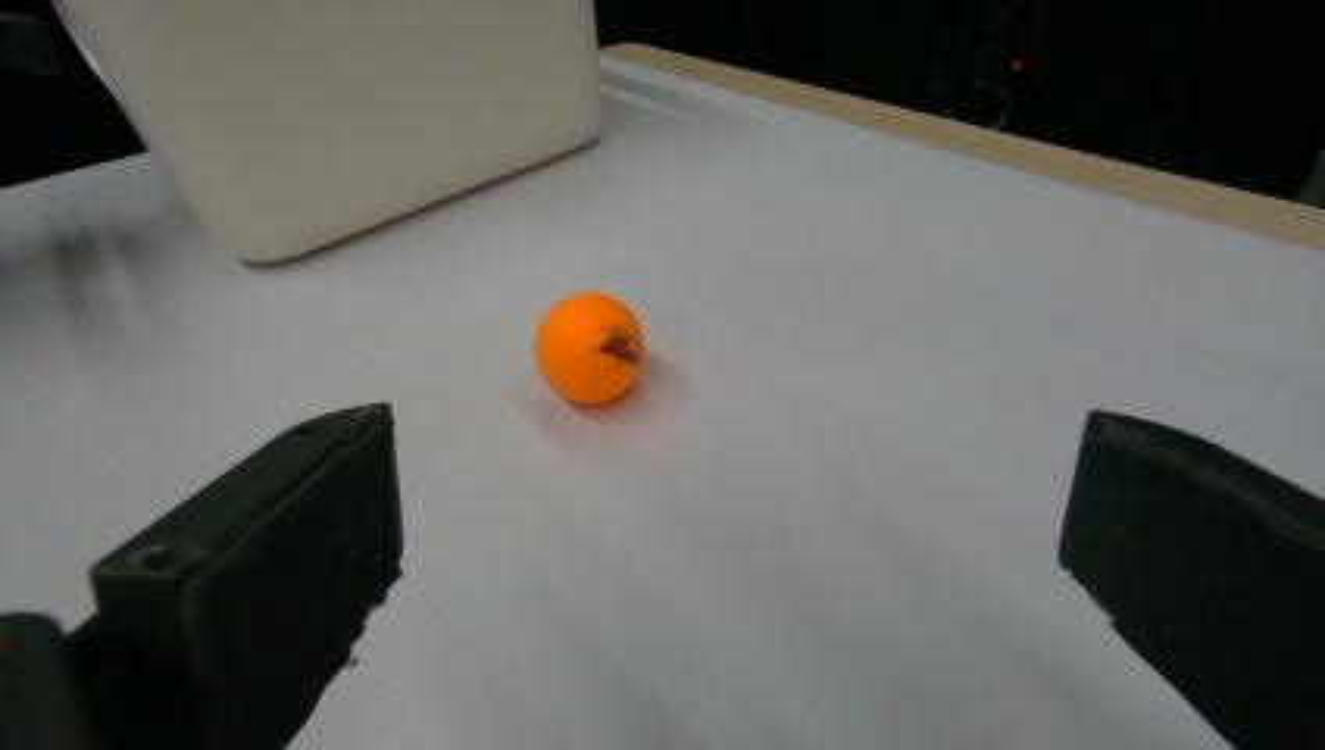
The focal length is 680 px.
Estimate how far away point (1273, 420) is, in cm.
21.8
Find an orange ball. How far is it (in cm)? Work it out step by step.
Position in the image: (592, 335)
Opposite edges: (589, 292), (589, 401)
Apparent span = 401 - 292 = 109 px
True span ≈ 3.9 cm
Depth = focal length × true span / apparent span = 680 × 3.9 / 109 = 24.3 cm
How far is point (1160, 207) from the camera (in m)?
0.324
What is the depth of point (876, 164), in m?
0.387
